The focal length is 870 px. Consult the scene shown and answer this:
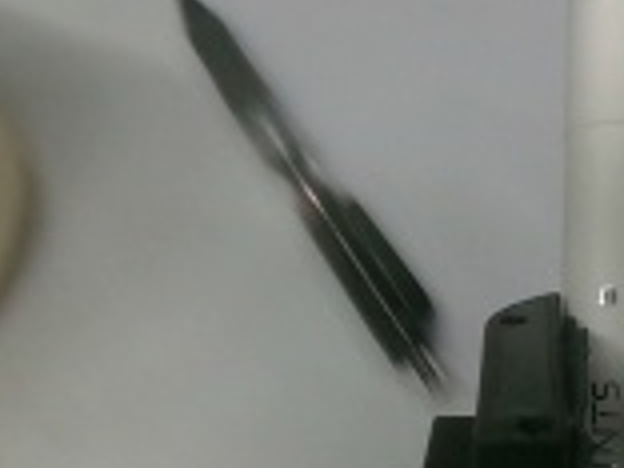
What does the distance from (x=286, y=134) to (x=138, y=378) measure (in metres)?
0.072

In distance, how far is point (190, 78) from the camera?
26.7cm

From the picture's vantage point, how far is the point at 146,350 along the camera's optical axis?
0.223 m

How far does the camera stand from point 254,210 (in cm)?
23.7

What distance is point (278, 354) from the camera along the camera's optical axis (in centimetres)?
21.3

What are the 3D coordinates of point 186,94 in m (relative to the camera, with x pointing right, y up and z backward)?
(-0.033, 0.038, -0.264)

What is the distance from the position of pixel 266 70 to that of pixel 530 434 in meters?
0.201

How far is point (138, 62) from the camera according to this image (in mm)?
275

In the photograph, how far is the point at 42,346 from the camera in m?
0.231

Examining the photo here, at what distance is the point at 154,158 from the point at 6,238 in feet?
0.138

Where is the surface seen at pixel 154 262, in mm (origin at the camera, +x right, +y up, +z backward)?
(-38, -8, -236)

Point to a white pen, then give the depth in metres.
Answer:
(622, 210), 0.088 metres

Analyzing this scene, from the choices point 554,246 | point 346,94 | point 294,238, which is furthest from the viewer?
point 346,94

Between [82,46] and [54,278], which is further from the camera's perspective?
[82,46]

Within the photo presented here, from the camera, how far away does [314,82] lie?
0.255m

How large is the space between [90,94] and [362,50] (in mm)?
78

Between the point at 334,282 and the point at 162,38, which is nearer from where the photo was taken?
the point at 334,282

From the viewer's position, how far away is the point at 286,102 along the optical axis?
25.4 cm
